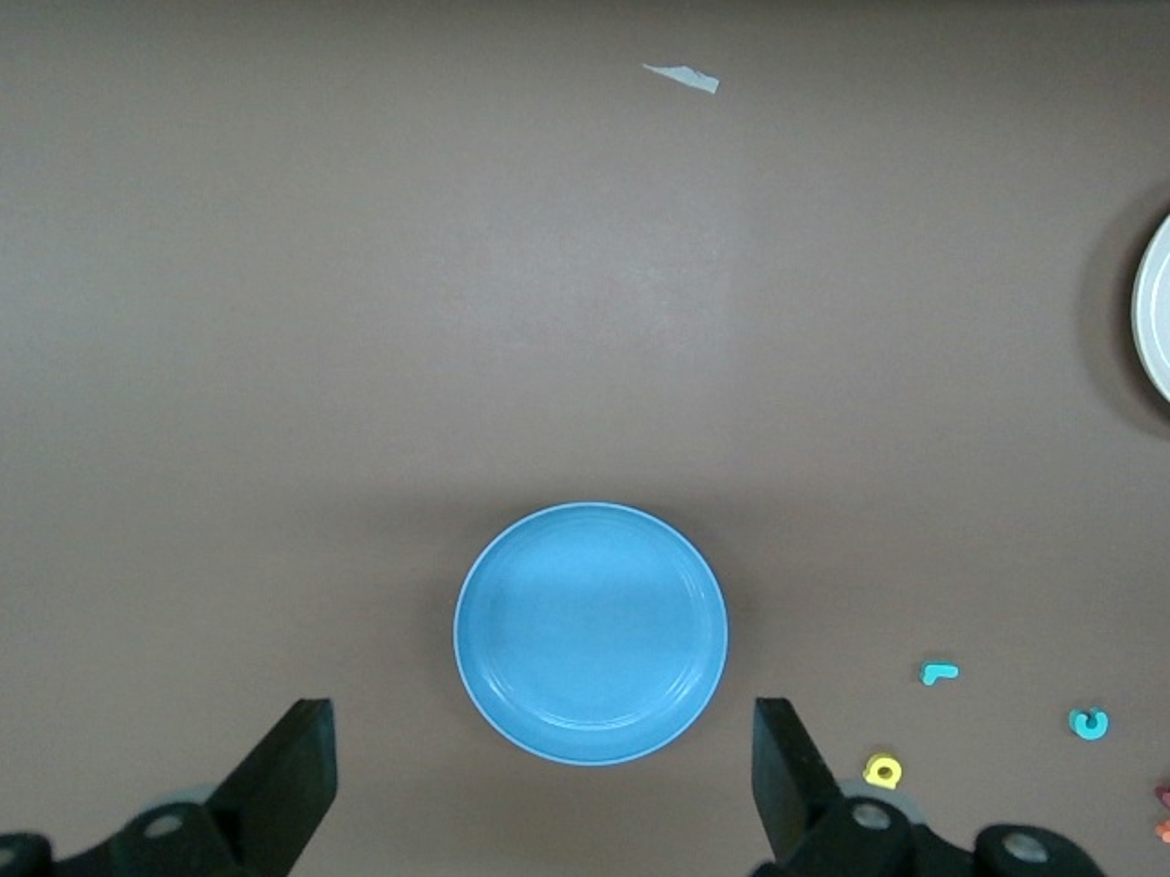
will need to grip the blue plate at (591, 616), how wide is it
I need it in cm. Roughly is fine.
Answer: roughly 20 cm
